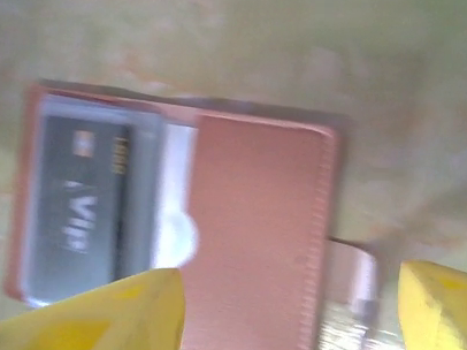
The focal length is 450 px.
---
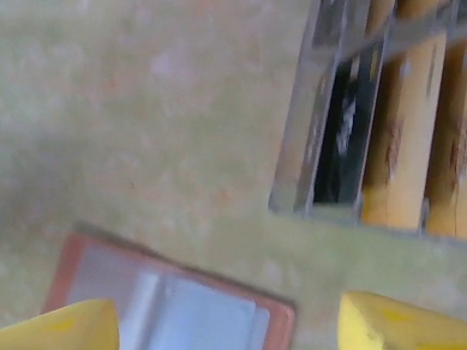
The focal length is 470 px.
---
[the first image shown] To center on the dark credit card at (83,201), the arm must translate left.
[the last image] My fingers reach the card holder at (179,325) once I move 1.0 inches to the left, 6.2 inches down and 5.7 inches forward.
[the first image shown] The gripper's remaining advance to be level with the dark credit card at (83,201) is 3.6 inches.
